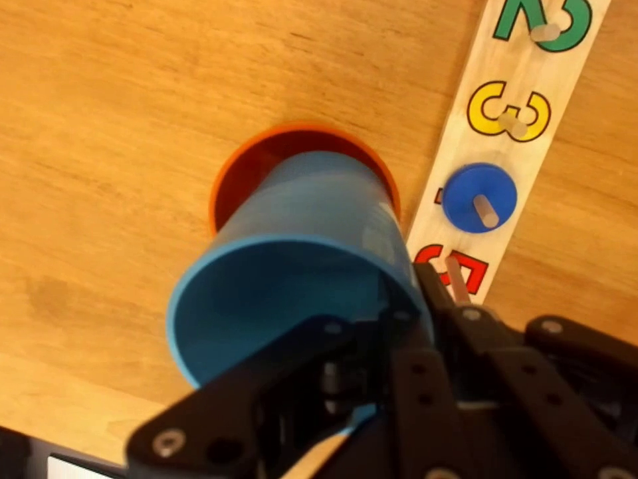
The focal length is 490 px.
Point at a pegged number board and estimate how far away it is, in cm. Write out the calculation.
Position in the image: (494, 152)
Edges: (449, 112), (546, 153)
Size in the image = √((546 - 449)² + (153 - 112)²) = 105 px
Real size ≈ 5.6 cm
Distance = focal length · real size / size in the image = 490 · 5.6 / 105 = 26.1 cm
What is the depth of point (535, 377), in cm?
9.5
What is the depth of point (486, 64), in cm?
24.4
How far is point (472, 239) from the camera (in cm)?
27.5
